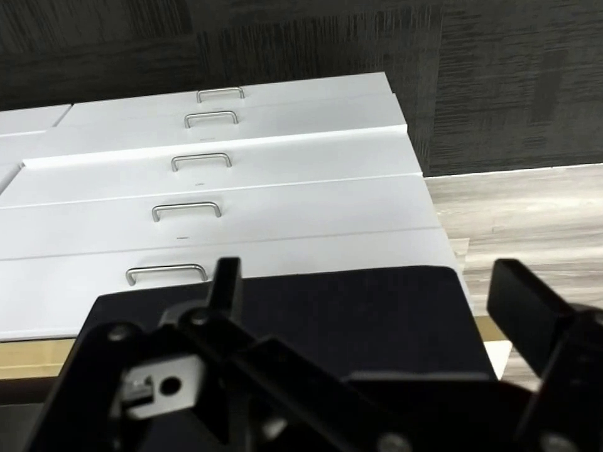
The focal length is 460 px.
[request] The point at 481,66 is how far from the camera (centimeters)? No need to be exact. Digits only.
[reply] 121
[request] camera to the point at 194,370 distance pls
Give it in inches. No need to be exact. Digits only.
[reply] 4
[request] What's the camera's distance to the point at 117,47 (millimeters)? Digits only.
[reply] 1177
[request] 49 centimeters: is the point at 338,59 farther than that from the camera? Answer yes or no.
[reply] yes
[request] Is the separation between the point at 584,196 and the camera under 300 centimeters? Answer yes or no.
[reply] yes
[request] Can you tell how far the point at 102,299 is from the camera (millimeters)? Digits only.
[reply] 417
